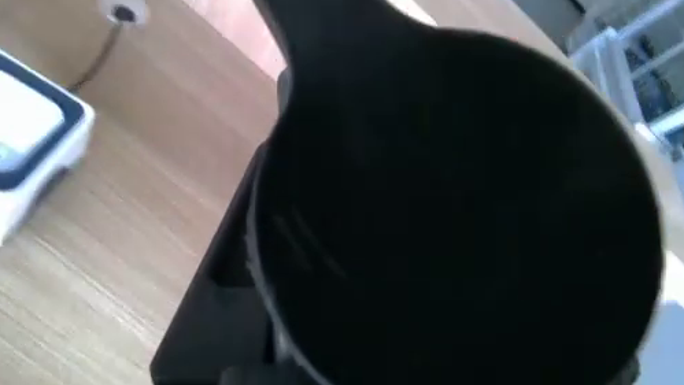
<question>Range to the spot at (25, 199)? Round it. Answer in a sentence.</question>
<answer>It's 32 centimeters away.</answer>
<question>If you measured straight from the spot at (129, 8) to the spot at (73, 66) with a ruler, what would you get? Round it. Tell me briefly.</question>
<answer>Roughly 12 centimeters in a straight line.</answer>
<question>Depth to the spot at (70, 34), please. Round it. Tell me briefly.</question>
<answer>44 centimeters from the camera.</answer>
